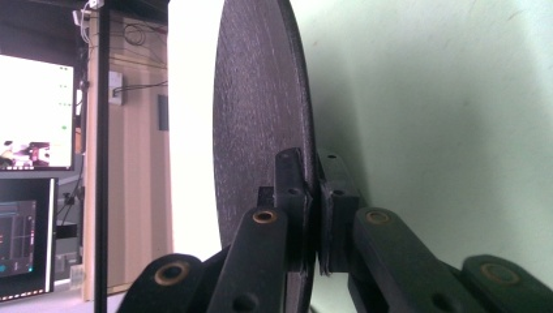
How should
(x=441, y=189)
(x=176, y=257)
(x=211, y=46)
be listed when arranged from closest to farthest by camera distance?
(x=176, y=257) → (x=441, y=189) → (x=211, y=46)

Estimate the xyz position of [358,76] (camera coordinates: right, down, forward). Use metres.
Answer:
(0.054, -0.054, 0.190)

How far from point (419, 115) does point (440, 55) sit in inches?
1.26

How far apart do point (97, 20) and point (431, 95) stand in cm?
166.9

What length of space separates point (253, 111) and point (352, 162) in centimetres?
7.5

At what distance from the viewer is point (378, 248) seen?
0.061 metres

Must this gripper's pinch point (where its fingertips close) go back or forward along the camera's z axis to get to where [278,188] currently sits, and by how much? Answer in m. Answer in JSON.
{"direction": "back", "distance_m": 0.030}

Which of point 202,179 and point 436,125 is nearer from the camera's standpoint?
point 436,125

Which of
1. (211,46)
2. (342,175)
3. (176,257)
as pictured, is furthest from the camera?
(211,46)

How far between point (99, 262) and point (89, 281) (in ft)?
0.603

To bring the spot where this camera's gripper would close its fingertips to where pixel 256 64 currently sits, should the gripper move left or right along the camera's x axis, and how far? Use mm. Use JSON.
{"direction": "left", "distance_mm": 22}

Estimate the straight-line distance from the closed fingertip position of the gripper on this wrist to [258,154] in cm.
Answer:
7.2

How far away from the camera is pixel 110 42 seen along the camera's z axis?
4.844ft

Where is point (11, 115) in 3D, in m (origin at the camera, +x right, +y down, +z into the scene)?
(-1.407, -0.218, 1.488)

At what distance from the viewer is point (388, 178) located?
169 millimetres

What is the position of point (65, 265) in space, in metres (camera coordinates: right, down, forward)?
(-1.191, 0.614, 1.584)

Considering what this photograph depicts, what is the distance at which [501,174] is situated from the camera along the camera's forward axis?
0.407 feet

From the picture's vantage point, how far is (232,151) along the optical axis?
0.736 feet

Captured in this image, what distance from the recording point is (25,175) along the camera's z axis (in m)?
1.506

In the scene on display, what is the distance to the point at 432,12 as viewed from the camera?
15.0cm

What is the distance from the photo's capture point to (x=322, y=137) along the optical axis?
0.705ft

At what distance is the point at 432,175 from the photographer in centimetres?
14.8

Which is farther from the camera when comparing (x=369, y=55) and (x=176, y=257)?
(x=369, y=55)

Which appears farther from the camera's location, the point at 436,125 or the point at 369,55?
the point at 369,55

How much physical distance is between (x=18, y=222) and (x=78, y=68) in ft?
2.982

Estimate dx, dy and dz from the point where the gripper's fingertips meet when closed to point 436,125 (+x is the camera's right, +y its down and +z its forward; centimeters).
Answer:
(7.4, -2.4, 3.4)

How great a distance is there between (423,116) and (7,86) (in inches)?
80.13
